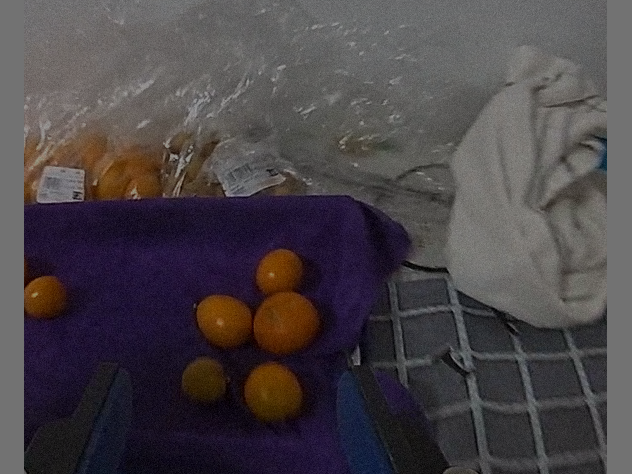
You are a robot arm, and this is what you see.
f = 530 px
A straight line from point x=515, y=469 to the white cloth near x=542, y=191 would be 18.3cm long.
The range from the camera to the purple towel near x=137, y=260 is 40.5cm.
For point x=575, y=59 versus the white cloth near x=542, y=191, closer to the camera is the white cloth near x=542, y=191.
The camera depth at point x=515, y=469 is 26.9cm.
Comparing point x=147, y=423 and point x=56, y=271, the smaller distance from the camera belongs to point x=147, y=423.
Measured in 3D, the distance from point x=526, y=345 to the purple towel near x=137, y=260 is 30.0cm.
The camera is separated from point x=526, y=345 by 34.0cm.
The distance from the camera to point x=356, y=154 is 47.3cm.
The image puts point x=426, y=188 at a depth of 45.8cm.
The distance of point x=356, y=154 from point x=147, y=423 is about 29.2cm.
